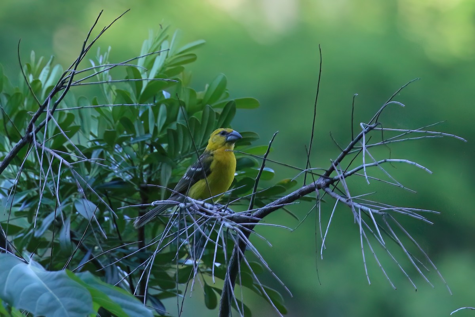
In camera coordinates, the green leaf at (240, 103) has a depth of 89 centimeters.
